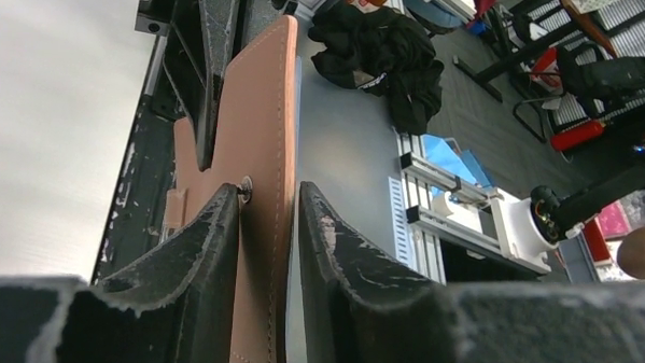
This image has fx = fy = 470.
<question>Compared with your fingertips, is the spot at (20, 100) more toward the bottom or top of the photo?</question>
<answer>Top.</answer>
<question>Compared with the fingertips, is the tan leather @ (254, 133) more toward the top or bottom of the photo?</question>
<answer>Top.</answer>
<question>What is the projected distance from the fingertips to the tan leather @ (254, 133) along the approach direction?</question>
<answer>Approx. 0.018 m.</answer>
